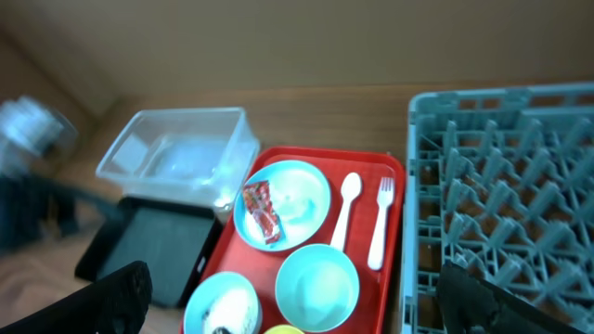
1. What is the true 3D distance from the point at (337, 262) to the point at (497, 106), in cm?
35.0cm
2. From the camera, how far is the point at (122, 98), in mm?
1003mm
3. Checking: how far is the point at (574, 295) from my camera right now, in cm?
35.3cm
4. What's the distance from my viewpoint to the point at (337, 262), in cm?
45.2cm
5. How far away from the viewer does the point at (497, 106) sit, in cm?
46.9cm
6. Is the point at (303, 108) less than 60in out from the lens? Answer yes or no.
Yes
